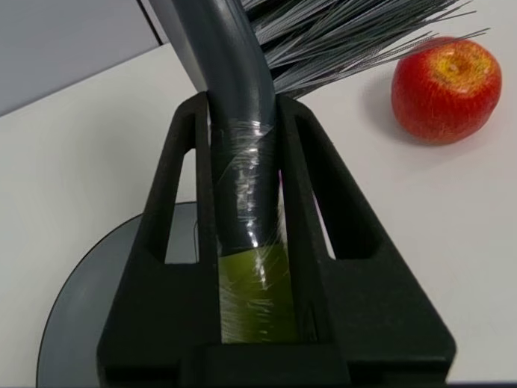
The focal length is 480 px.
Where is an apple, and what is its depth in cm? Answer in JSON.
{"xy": [446, 82], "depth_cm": 35.3}
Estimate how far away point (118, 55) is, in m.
0.56
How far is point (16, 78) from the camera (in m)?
0.54
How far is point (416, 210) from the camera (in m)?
0.38
